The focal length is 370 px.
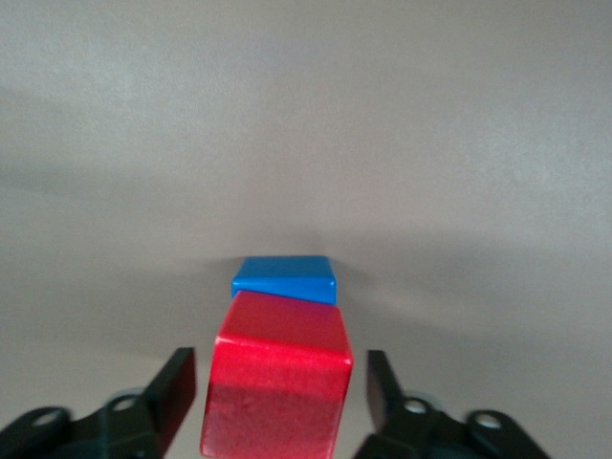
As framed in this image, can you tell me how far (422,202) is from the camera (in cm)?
21.6

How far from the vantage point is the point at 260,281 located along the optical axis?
173mm

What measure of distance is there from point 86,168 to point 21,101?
0.048 m

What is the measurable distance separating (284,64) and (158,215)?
110 millimetres

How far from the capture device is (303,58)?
20.1 centimetres

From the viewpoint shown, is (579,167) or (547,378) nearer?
(579,167)

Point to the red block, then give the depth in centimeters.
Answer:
[278,383], 12.8 centimeters

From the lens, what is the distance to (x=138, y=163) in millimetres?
206

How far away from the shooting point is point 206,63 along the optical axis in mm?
199

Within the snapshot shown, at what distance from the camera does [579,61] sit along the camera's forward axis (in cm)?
20.6

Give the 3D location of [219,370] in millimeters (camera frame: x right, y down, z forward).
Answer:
(-31, 48, 127)

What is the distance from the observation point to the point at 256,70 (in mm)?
201

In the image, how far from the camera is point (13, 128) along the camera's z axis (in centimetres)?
20.1

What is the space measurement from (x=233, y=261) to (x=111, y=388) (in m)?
0.113

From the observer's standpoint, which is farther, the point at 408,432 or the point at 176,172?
the point at 176,172

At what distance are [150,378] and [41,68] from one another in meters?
0.187

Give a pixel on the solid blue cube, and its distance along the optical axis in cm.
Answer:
[285,277], 17.4 cm

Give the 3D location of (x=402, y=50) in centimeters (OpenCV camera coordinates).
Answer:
(5.1, -9.9, 20.2)

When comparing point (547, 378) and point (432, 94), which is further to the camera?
point (547, 378)
